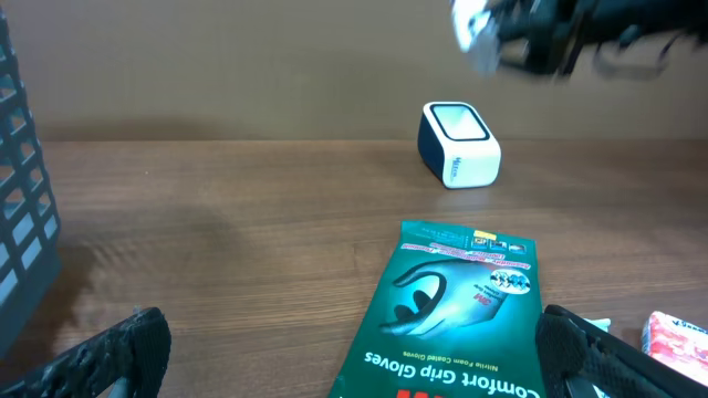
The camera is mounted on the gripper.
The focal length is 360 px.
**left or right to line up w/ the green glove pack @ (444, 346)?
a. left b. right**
b

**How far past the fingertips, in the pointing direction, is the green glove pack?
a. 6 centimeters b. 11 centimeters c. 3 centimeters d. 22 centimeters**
b

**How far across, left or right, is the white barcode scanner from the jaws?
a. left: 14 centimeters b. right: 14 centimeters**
b

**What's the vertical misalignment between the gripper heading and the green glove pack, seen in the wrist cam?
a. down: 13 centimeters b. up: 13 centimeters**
a

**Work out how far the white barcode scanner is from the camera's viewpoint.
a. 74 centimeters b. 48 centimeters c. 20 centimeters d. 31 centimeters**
b

